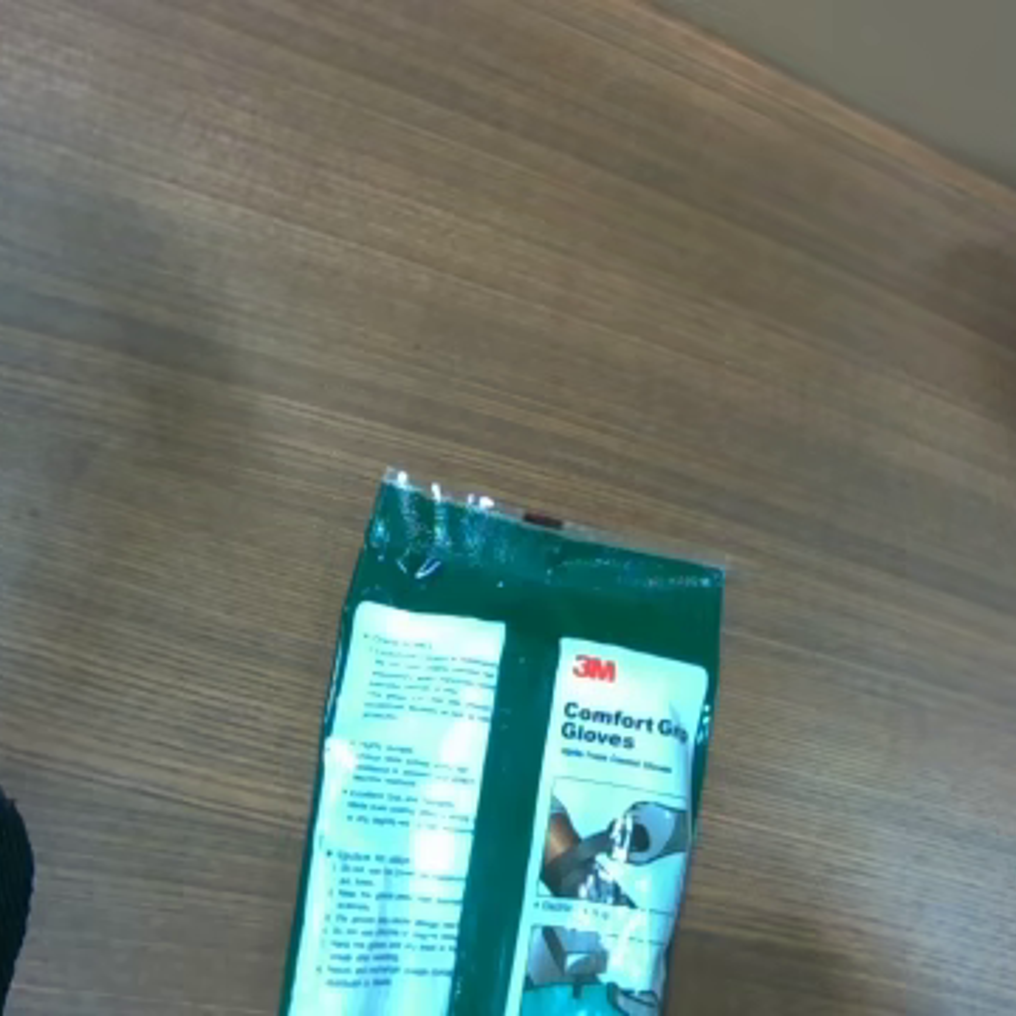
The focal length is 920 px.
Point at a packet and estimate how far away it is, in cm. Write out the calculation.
Location: (529, 636)
Endpoints: (323, 741), (697, 798)
Apparent span = √((697 - 323)² + (798 - 741)²) = 378 px
Real span ≈ 13.1 cm
Distance = focal length × real span / apparent span = 920 × 13.1 / 378 = 31.9 cm
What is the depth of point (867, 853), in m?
0.35
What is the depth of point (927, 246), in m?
0.45
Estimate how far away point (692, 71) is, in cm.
42.7
